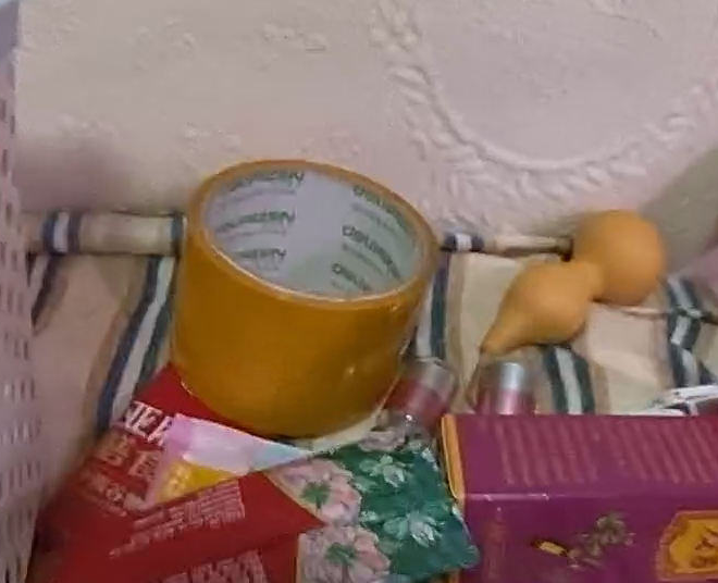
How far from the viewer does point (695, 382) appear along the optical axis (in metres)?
0.327

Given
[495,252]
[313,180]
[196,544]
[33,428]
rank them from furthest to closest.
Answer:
[495,252]
[313,180]
[33,428]
[196,544]

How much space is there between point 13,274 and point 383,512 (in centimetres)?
13.2

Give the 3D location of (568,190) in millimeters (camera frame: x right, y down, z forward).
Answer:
(92, -47, 357)

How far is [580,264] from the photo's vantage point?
1.119ft

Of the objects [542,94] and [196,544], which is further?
[542,94]

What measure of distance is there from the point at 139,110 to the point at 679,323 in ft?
0.833

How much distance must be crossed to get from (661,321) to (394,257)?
0.125 meters

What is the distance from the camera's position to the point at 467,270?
1.180ft

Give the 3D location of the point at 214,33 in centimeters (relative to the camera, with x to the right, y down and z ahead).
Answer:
(-6.2, -11.0, 32.6)

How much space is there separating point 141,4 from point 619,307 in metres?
0.247

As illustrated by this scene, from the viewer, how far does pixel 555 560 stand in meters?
0.238

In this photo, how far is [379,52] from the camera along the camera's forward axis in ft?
1.087

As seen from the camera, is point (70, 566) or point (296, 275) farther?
point (296, 275)

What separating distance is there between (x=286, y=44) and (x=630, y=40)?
0.145 metres

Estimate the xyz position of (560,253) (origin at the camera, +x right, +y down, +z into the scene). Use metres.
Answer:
(0.094, -0.019, 0.374)

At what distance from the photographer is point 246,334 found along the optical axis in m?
0.268

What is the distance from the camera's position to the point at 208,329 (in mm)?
277

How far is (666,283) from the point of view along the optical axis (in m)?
0.366

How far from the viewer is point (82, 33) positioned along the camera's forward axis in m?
0.322

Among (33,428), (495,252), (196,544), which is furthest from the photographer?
(495,252)

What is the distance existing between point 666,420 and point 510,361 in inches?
2.81

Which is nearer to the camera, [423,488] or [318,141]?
[423,488]
